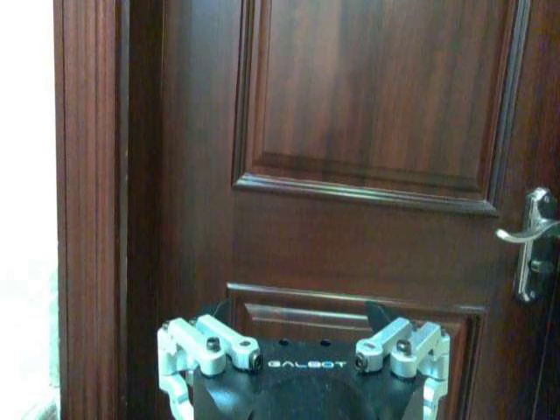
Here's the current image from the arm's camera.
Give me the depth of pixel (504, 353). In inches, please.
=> 19.2 inches from the camera.
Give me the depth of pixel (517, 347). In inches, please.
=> 19.2 inches from the camera.
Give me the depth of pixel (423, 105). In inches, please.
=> 17.5 inches from the camera.
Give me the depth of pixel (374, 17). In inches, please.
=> 16.9 inches from the camera.
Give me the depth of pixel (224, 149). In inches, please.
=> 17.2 inches from the camera.
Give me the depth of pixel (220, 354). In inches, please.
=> 5.0 inches from the camera.
